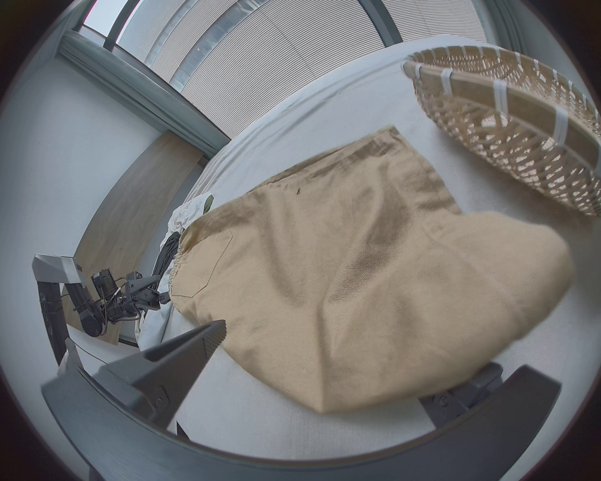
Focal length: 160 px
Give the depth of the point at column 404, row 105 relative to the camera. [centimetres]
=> 16.9 centimeters
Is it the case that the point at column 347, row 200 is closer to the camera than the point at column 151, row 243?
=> yes
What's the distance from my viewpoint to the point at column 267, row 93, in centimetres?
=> 87.4 centimeters
